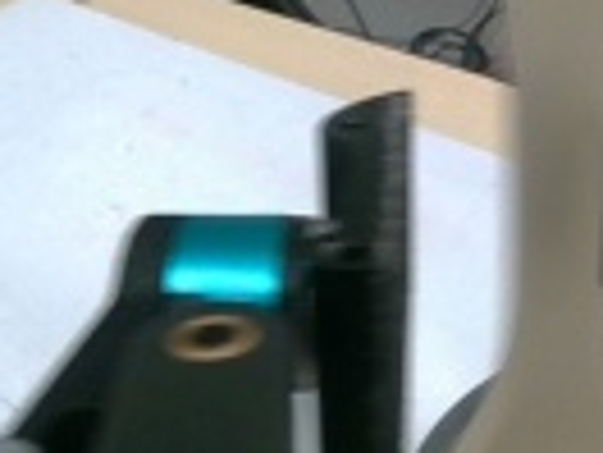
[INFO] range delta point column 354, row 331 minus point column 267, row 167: -43.9cm.
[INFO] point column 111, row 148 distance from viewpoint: 57.4cm.
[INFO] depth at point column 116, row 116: 60.1cm.
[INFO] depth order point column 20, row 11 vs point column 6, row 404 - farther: Point column 20, row 11.
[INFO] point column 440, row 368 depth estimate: 38.0cm.
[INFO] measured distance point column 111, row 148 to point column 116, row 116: 3.5cm.
